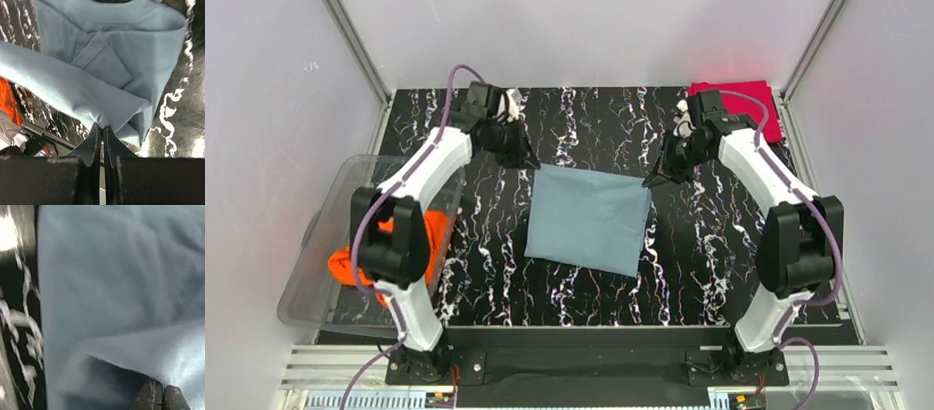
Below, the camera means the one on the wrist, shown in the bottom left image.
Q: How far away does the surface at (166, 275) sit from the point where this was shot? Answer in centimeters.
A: 29.8 cm
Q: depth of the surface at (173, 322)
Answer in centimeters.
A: 30.2 cm
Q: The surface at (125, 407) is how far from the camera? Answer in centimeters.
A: 28.3 cm
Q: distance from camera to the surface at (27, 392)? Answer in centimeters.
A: 28.1 cm
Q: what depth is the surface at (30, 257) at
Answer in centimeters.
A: 25.9 cm
